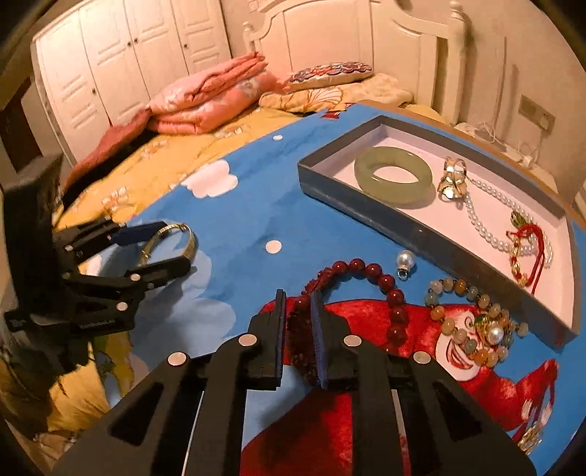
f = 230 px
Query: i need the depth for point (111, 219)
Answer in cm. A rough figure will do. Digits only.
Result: 18
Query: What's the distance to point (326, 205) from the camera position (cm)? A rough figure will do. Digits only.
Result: 20
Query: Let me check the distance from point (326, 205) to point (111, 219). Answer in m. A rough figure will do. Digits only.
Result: 0.22
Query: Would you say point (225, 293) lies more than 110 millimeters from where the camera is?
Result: yes
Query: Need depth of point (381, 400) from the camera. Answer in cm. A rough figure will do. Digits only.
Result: 5
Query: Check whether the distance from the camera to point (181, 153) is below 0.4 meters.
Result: no
